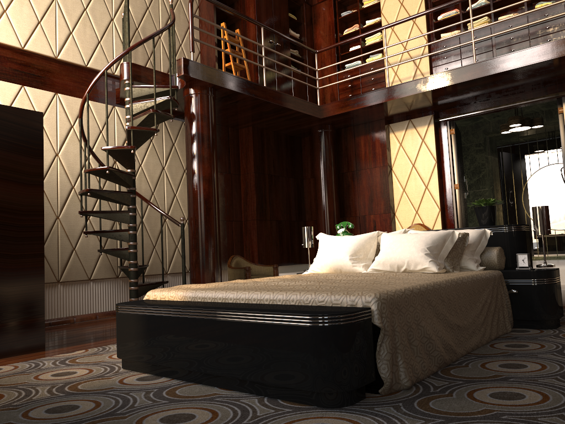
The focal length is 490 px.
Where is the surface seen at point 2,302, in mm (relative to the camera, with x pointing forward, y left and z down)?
(2949, 1688, 544)

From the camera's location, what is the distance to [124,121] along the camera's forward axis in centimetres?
514

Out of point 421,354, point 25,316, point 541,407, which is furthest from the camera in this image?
point 25,316

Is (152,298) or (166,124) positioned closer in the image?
(152,298)

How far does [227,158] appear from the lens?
6263mm

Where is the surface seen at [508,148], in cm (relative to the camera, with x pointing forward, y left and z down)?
(723, -335, -93)

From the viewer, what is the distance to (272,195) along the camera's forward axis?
6526 millimetres

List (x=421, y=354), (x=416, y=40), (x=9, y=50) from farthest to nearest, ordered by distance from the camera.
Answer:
(x=416, y=40) → (x=9, y=50) → (x=421, y=354)

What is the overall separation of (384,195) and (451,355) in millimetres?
4172

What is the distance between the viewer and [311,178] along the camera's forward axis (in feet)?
23.0

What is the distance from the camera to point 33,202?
10.3ft

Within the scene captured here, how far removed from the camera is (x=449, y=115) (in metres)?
5.99

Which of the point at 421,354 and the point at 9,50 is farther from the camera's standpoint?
the point at 9,50

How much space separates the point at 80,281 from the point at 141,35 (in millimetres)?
2746

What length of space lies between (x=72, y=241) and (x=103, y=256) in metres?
0.35

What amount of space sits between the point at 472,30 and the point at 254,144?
2840 millimetres

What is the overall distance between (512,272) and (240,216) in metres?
3.87

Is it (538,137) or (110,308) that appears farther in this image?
(538,137)

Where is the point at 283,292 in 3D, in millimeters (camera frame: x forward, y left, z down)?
(2120, -4, 348)

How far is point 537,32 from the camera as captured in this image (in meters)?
5.34

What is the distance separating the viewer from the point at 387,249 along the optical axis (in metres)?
3.07

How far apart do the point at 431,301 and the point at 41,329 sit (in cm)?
241

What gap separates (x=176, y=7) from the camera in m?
5.84
